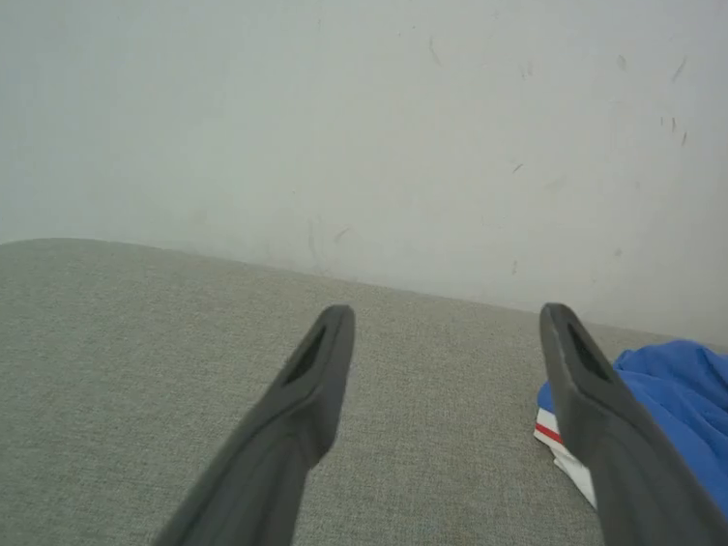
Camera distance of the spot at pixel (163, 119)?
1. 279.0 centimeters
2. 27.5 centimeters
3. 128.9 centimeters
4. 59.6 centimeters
4
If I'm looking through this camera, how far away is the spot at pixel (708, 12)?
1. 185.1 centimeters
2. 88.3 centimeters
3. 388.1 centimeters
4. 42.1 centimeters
4
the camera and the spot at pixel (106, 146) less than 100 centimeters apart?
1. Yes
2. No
1
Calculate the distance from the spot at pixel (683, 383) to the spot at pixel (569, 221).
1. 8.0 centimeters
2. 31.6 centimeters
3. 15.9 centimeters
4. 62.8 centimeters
2
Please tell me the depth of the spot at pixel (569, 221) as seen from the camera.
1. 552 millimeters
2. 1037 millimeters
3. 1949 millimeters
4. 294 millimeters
1
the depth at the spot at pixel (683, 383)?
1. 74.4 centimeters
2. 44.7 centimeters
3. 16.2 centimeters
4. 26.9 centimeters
4
